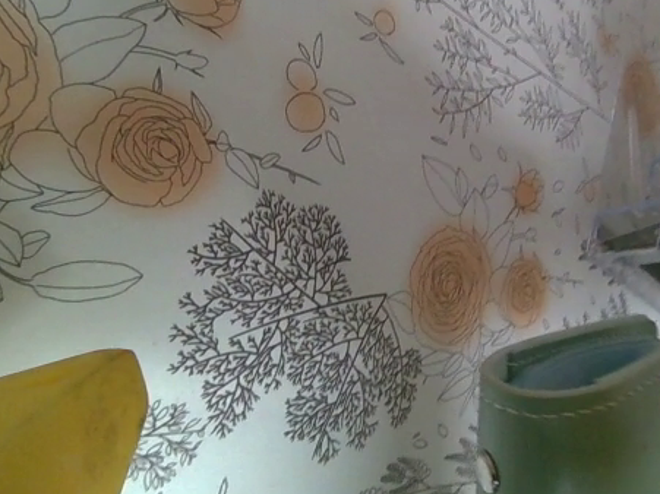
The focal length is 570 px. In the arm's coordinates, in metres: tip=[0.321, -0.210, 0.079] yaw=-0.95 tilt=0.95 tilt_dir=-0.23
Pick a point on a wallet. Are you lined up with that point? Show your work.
Wallet: at (574, 433)
Spot straight below the gripper: (235, 328)
Offset right in the picture ~ 0.023 m
Offset up in the picture ~ -0.013 m
Picture right, in the arm's axes = (cos(yaw), sin(yaw)) = (cos(-0.95), sin(-0.95)) = (0.582, -0.813)
Picture up, in the arm's axes = (-sin(yaw), cos(yaw)) = (0.813, 0.582)
Move = offset right * picture right + offset up * picture up = 0.023 * (0.582, -0.813) + (-0.013) * (0.813, 0.582) = (0.003, -0.026) m
Goal = tip + move = (0.321, -0.210) + (0.003, -0.026) = (0.324, -0.236) m
Length of the move = sqrt(0.003**2 + (-0.026)**2) = 0.026 m
Lined up (within 0.02 m)? 0.026 >= 0.02, so no
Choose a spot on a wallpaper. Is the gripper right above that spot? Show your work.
Wallpaper: at (284, 70)
Spot straight below the gripper: (235, 328)
Offset right in the picture ~ 0.012 m
Offset up in the picture ~ 0.065 m
Picture right, in the arm's axes = (cos(yaw), sin(yaw)) = (cos(-0.95), sin(-0.95)) = (0.582, -0.813)
Picture up, in the arm's axes = (-sin(yaw), cos(yaw)) = (0.813, 0.582)
Move = offset right * picture right + offset up * picture up = 0.012 * (0.582, -0.813) + 0.065 * (0.813, 0.582) = (0.060, 0.028) m
Goal = tip + move = (0.321, -0.210) + (0.060, 0.028) = (0.381, -0.182) m
Length of the move = sqrt(0.060**2 + 0.028**2) = 0.066 m
Lined up (within 0.02 m)? 0.066 >= 0.02, so no
